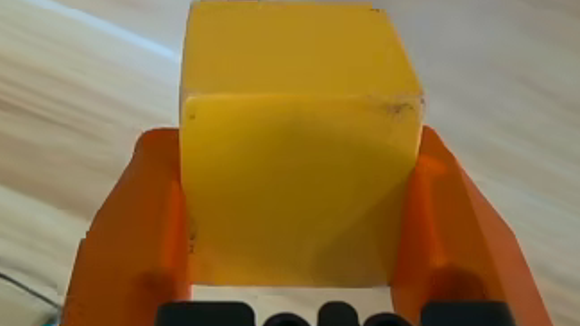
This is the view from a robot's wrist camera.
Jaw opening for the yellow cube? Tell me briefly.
Approximately 4.0 cm.
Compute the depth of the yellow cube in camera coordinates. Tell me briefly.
Maybe 11.6 cm.
